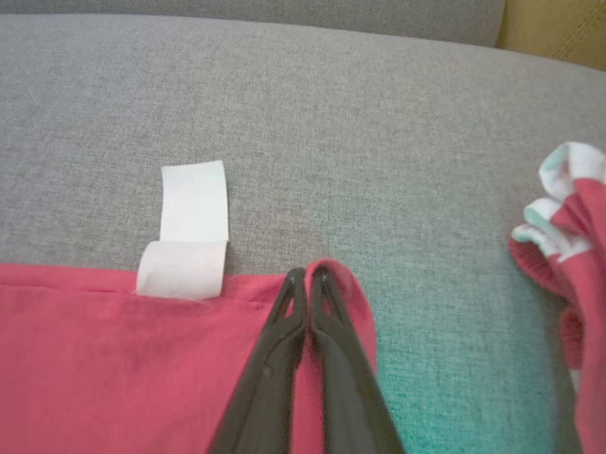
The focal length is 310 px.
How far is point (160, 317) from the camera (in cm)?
10.2
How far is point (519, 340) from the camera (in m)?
0.112
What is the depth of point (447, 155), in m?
0.139
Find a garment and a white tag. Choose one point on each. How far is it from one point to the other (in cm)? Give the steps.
Garment: pixel (58, 364), depth ~ 9.6 cm
White tag: pixel (181, 268), depth ~ 10.6 cm
Difference in the image plane ~ 4.7 cm
Depth difference = 10.6 - 9.6 = 1.0 cm
Straight-line distance = sqrt(difference in the image plane**2 + depth difference**2) = sqrt(4.7**2 + 1.0**2) = 4.8 cm
